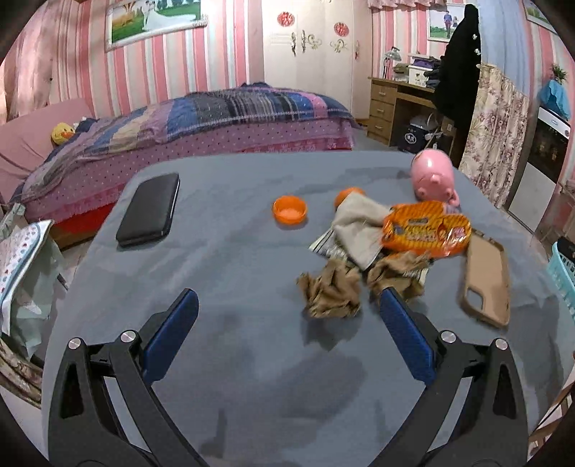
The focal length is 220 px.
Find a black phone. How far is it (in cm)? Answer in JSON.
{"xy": [146, 221], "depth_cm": 24.8}
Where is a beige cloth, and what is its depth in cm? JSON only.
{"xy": [358, 221], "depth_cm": 22.5}
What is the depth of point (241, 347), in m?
0.150
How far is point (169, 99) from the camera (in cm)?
219.9
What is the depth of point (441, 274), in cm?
19.5
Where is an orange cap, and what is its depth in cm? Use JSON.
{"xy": [290, 209], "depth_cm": 27.9}
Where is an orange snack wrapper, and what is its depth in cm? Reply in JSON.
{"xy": [420, 227], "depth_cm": 21.7}
